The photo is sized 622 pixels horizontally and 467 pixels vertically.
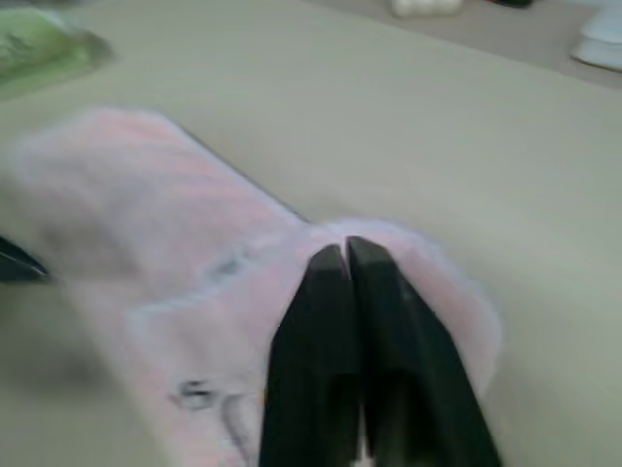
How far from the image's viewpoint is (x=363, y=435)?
0.067 meters

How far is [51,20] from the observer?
1.292 feet

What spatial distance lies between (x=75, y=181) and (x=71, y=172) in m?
0.014

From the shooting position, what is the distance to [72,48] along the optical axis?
0.405 meters

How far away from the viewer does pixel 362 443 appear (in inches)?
2.62

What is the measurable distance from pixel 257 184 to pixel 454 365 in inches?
8.64

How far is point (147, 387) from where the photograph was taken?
171 mm

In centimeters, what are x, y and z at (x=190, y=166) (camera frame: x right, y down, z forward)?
(-8.7, -4.9, 28.5)

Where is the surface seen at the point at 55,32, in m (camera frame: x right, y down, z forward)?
(-0.260, -0.208, 0.394)

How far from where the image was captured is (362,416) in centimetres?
6.5

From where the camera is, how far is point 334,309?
0.067 meters

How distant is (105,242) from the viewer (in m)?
0.239

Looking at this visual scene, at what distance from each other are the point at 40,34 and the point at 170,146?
23.0 cm

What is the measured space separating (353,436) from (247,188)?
0.710ft

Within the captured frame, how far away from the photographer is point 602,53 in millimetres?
350

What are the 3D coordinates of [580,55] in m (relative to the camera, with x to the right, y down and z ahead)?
(0.260, -0.168, 0.360)
